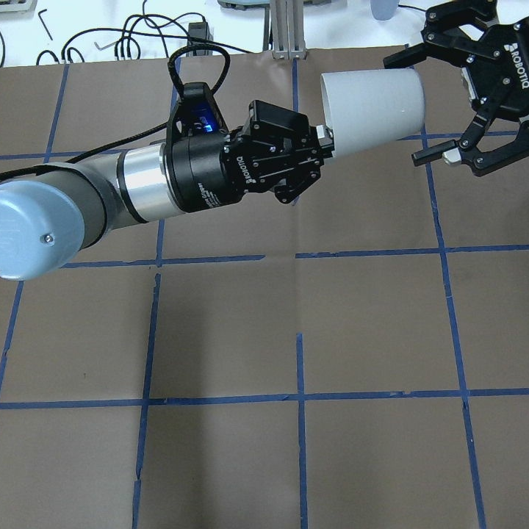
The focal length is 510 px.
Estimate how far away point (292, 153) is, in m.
0.49
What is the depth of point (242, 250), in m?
0.90
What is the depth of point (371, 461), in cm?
74.4
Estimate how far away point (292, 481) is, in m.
0.74
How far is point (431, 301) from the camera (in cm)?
83.5
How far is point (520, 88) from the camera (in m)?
0.42
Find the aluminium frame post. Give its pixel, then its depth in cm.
(287, 16), 97.3 cm
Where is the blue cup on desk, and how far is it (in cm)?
(381, 9), 118.0 cm
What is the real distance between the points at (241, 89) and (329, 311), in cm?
50.8
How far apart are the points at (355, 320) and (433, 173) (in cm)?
32.2
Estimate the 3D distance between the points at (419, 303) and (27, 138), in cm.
82.5
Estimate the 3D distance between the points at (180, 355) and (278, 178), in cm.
42.0
